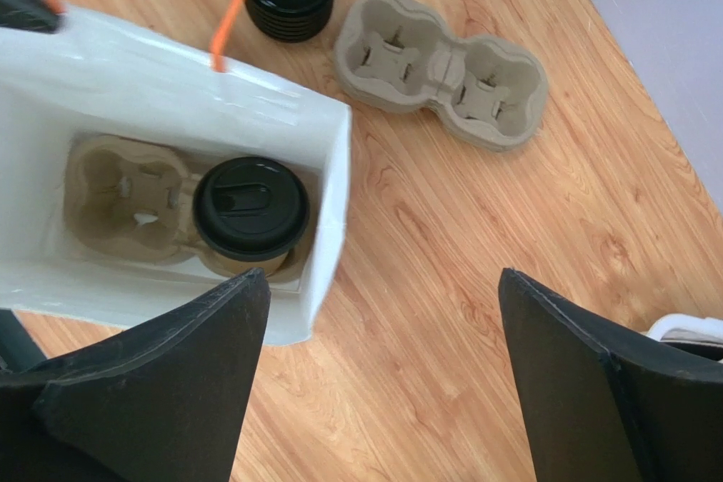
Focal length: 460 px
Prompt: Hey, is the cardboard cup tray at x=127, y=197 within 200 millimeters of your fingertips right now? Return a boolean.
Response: false

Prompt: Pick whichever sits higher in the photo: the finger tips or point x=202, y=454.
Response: the finger tips

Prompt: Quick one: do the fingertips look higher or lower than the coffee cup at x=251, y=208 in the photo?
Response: lower

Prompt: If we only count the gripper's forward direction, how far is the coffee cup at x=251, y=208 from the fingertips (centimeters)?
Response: 14.3 centimeters

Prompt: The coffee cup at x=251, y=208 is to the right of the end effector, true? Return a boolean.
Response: false

